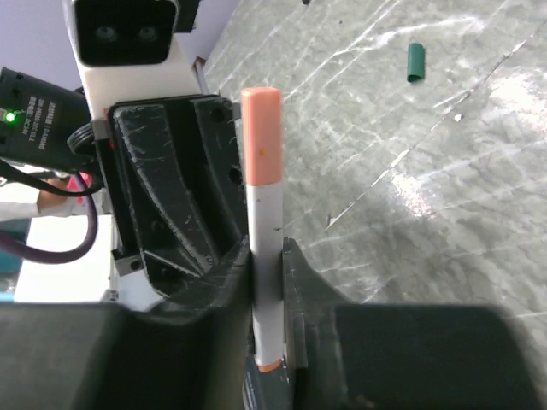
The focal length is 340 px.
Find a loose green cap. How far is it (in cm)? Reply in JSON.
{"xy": [414, 62], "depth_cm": 27.5}
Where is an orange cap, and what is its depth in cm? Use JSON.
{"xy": [261, 137], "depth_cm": 10.6}
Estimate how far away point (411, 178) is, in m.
0.27
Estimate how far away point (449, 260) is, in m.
0.23
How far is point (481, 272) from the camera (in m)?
0.21
